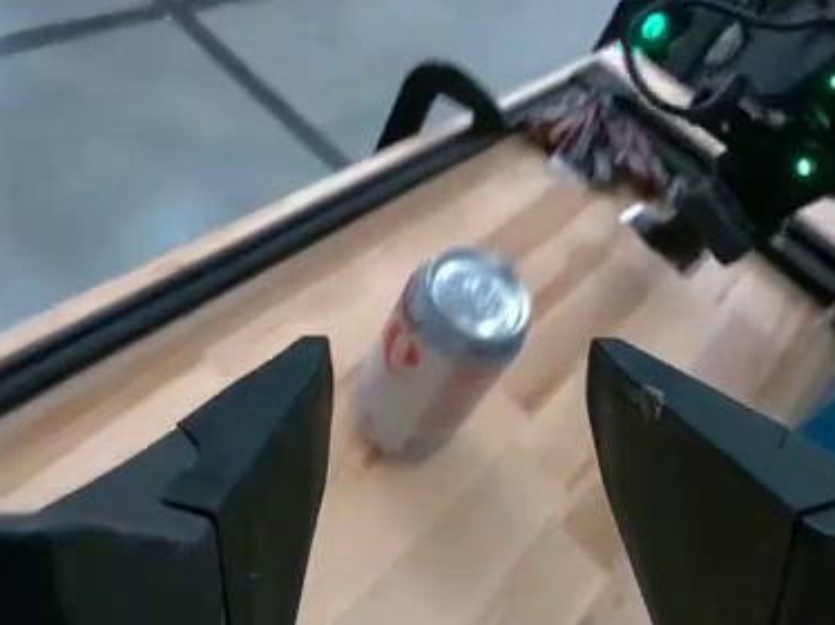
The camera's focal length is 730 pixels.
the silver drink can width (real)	6 centimetres.
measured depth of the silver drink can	34 centimetres.
